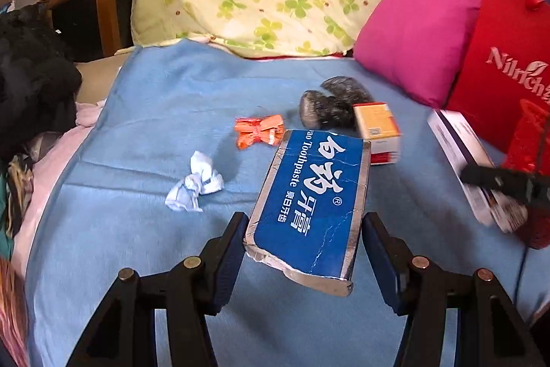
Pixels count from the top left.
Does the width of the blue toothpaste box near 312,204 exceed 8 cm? No
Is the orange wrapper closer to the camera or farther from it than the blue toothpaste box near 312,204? Farther
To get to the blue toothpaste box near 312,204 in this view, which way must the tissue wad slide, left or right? Right
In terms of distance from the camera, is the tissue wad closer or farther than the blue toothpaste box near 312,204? Farther
